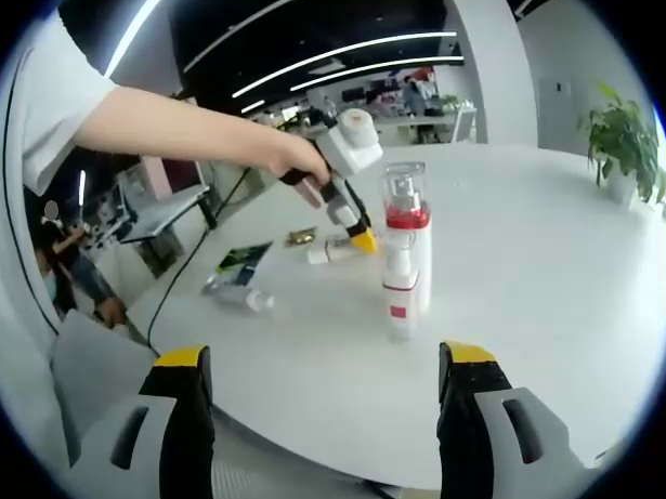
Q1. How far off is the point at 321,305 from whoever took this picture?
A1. 30 centimetres

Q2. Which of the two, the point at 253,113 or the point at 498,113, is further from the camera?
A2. The point at 253,113

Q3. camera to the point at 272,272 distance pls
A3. 40 centimetres

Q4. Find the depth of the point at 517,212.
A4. 35 centimetres

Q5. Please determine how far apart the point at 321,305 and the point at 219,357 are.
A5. 16 centimetres

